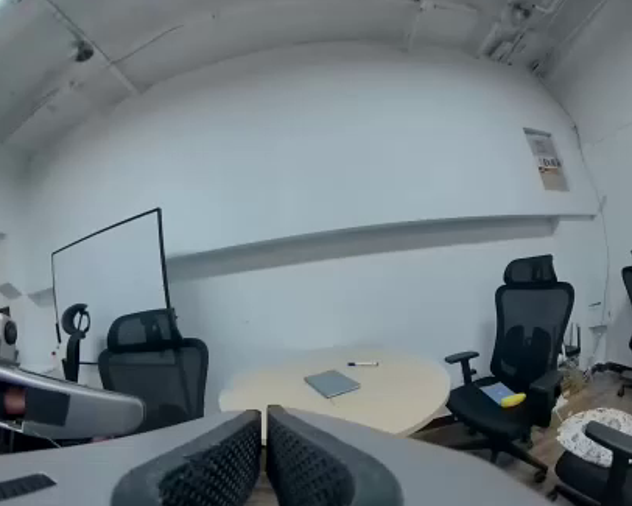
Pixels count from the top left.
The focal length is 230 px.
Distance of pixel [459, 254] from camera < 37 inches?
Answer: no
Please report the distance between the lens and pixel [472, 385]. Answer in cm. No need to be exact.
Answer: The camera is 135 centimeters from pixel [472, 385].
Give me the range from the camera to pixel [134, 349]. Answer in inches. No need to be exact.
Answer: The depth is 32 inches.
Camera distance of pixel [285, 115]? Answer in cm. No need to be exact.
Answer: It's about 159 centimeters away.
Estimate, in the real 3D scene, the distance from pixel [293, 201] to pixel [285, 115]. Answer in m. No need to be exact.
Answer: About 0.66 meters apart.
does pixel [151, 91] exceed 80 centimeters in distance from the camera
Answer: yes
